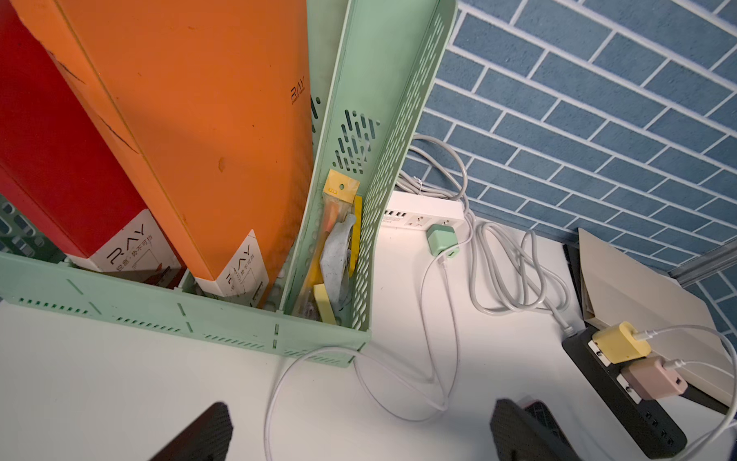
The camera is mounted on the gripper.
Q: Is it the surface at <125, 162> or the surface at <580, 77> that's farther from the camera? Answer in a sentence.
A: Of the pair the surface at <125, 162> and the surface at <580, 77>, the one farther out is the surface at <580, 77>.
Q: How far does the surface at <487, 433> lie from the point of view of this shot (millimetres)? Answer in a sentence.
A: Along the camera's viewing axis, the surface at <487, 433> is 303 mm out.
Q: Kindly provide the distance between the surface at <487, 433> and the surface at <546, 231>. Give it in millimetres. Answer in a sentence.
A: Measured in 3D, the distance from the surface at <487, 433> to the surface at <546, 231> is 453 mm.
